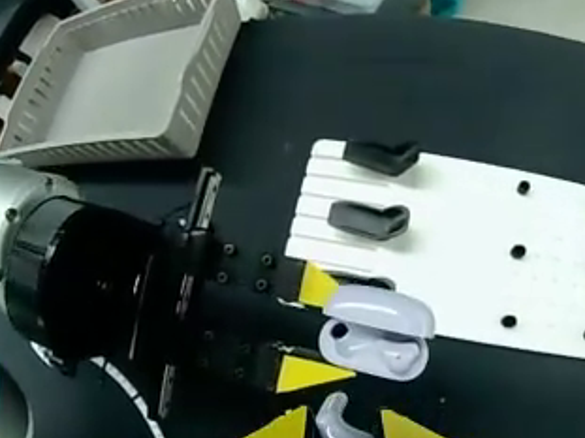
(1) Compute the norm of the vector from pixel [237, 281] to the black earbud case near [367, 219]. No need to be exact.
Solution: 15 cm
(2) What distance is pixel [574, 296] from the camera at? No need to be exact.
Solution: 27 cm
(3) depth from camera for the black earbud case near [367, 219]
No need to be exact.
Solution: 32 cm
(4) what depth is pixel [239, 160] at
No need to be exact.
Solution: 41 cm
